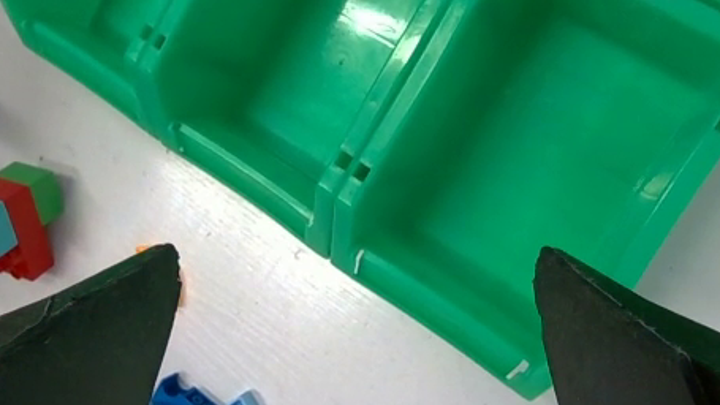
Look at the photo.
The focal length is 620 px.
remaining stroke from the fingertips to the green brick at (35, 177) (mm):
170
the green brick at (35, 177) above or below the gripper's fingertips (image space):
above
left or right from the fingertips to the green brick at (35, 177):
left
